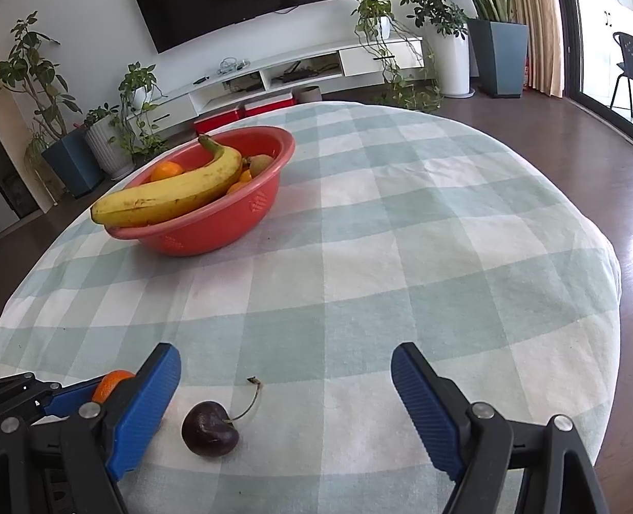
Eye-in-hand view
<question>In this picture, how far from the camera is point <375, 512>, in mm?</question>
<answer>roughly 101 mm</answer>
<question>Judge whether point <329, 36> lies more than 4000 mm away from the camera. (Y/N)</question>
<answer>N</answer>
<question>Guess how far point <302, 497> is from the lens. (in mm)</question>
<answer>roughly 112 mm</answer>
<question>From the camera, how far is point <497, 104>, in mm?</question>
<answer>roughly 1595 mm</answer>
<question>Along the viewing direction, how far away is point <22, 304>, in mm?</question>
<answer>roughly 273 mm</answer>
